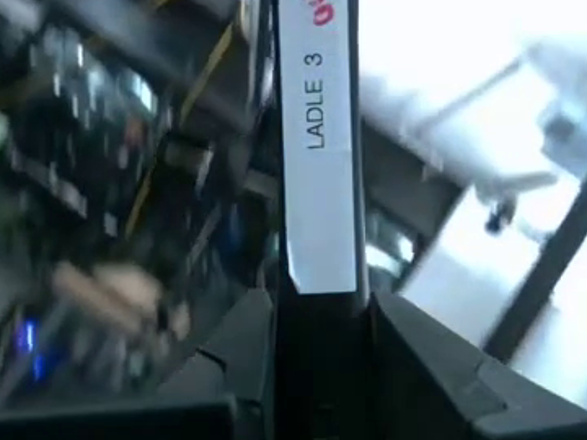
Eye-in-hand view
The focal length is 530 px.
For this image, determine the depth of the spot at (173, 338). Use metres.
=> 2.00 m
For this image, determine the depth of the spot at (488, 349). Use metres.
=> 0.71 m
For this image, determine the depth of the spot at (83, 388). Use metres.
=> 2.52 m
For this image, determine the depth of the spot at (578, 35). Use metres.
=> 2.70 m
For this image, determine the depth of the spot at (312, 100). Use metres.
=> 0.09 m
